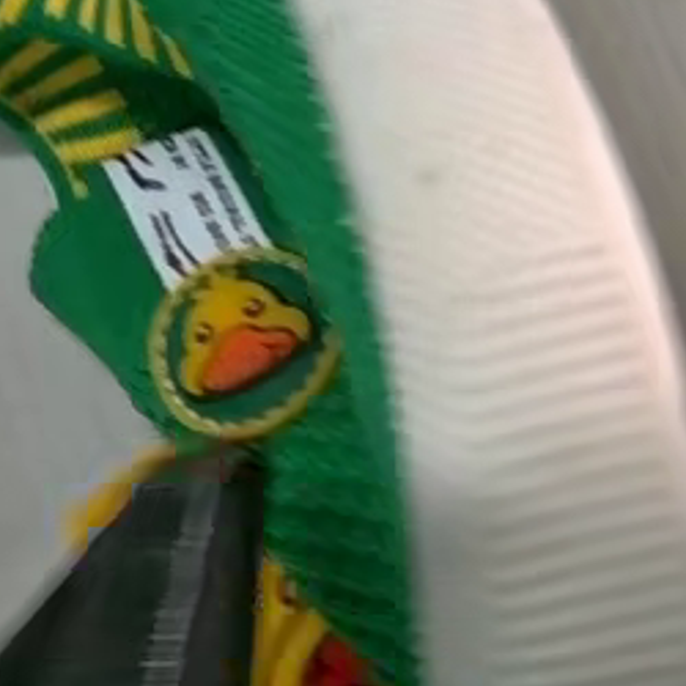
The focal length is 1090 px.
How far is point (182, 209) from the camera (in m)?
0.120
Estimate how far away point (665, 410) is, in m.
0.070
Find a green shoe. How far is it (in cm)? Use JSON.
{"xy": [344, 240], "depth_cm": 8.1}
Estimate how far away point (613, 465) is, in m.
0.069
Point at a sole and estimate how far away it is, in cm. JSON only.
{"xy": [563, 519], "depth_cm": 6.9}
